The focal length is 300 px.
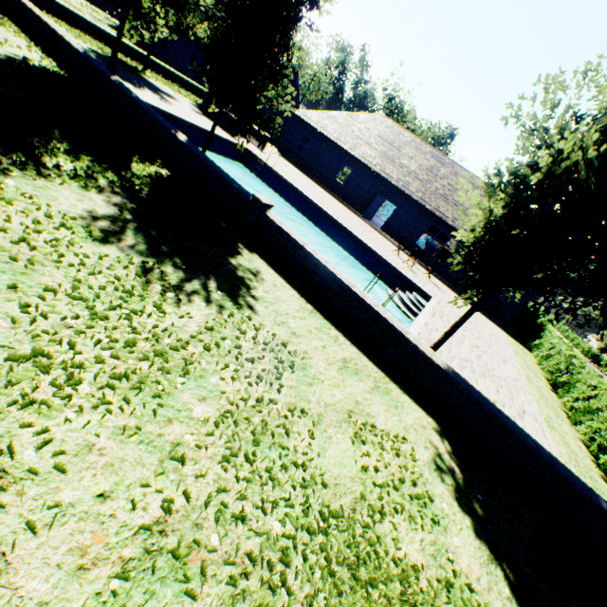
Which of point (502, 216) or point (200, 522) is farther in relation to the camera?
point (502, 216)

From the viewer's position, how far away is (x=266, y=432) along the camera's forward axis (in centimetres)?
353

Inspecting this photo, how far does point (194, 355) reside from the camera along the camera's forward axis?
383 centimetres

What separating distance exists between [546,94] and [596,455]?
38.0ft

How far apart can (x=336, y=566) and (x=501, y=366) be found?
12.5 m

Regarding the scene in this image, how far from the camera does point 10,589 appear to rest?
5.70 feet

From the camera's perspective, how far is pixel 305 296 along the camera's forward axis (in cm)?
707

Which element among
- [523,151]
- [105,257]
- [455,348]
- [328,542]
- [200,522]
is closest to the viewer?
[200,522]

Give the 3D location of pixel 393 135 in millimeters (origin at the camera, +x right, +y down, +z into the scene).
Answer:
(8204, -15410, 27781)

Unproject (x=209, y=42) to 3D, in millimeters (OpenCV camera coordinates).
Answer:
(-2398, -6639, 7711)

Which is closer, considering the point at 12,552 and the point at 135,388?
the point at 12,552

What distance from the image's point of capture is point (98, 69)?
9.70 metres

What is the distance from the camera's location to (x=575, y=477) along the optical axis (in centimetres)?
550

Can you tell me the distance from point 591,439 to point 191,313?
14182mm

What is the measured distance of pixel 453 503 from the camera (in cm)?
443

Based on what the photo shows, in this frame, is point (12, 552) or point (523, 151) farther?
point (523, 151)

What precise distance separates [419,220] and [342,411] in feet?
75.9

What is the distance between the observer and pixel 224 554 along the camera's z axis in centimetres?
242

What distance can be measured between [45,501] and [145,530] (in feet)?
2.30

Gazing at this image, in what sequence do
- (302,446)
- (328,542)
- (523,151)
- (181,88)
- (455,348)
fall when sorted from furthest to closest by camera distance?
(181,88) → (455,348) → (523,151) → (302,446) → (328,542)

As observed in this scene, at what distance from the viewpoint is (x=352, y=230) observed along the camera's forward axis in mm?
17609

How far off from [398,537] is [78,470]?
3.33m

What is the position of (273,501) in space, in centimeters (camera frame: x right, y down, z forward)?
(-29, 190, 292)
